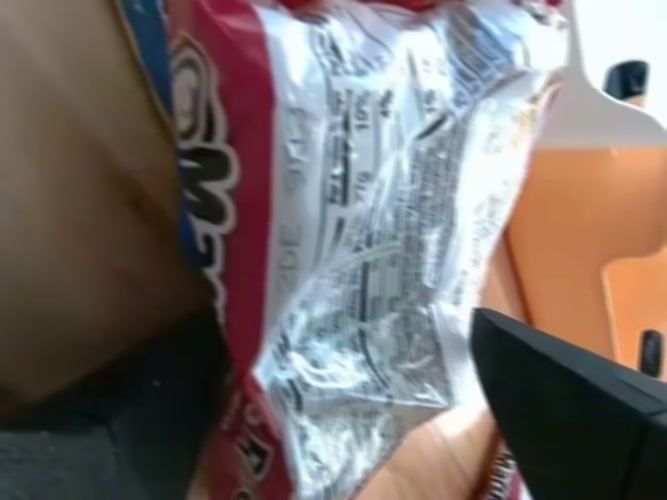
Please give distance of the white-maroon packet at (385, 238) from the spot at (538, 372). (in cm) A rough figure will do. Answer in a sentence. Taking depth into account, the white-maroon packet at (385, 238) and the spot at (538, 372) are 4 cm apart.
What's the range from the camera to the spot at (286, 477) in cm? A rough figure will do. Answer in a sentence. The camera is separated from the spot at (286, 477) by 8 cm.
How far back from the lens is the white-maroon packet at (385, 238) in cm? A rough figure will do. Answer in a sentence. Measured from the camera, the white-maroon packet at (385, 238) is 8 cm away.
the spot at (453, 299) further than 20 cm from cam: no
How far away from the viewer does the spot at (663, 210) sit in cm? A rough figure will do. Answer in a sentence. Judging by eye, the spot at (663, 210) is 22 cm from the camera.
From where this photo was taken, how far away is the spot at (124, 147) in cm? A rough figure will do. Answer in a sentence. From the lens, the spot at (124, 147) is about 8 cm away.
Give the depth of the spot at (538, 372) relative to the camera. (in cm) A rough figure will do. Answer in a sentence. In camera coordinates, the spot at (538, 372) has a depth of 8 cm.
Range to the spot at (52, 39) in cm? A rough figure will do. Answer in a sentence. Seen from the camera, the spot at (52, 39) lies at a depth of 7 cm.
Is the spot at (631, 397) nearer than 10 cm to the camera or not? yes
